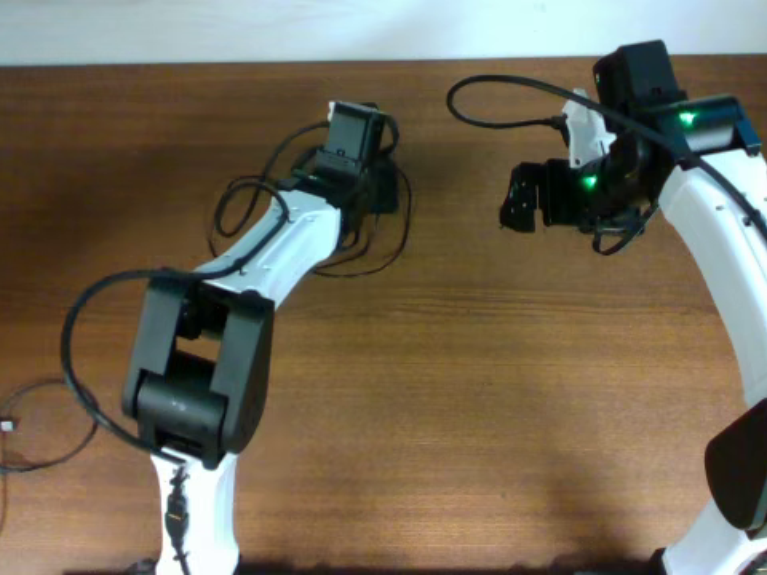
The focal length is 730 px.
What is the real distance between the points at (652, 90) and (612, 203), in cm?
10.6
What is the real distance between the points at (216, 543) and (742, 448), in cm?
43.8
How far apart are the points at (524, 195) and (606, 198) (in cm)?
8.2
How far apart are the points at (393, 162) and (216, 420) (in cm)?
43.7
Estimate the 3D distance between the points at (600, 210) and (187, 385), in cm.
39.8
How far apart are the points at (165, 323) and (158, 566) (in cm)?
27.1
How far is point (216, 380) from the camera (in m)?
0.524
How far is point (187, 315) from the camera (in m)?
0.565
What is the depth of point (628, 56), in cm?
60.1
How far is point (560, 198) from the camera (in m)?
0.696
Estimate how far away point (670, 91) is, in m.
0.599
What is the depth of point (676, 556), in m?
0.661
